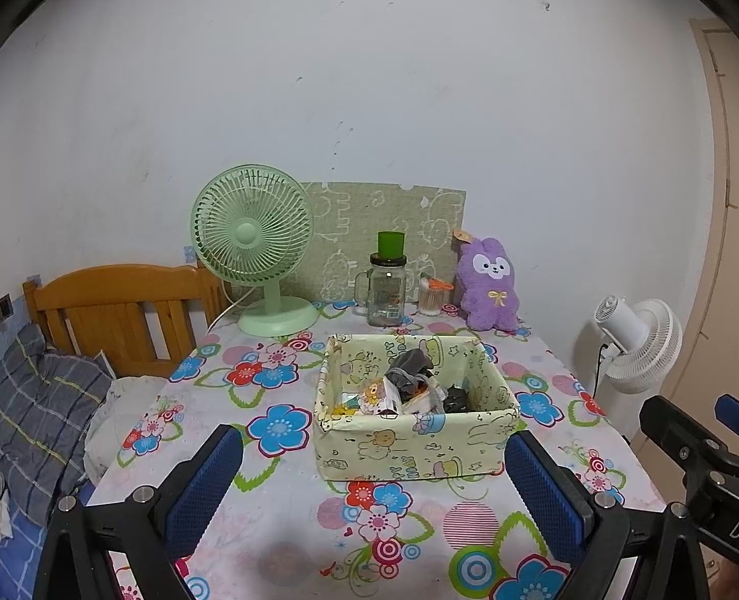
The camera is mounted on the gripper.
### How much distance separates the camera from pixel (x=526, y=86)?
[1] 58.2 centimeters [2] 165.2 centimeters [3] 278.3 centimeters [4] 98.0 centimeters
1

### Tell me the distance from the viewpoint to pixel (x=621, y=246).
[1] 72.8 centimeters [2] 36.6 centimeters
1

### Depth estimate for pixel (x=199, y=390), please.
[1] 59.7 centimeters [2] 84.6 centimeters [3] 119.9 centimeters [4] 42.1 centimeters
4

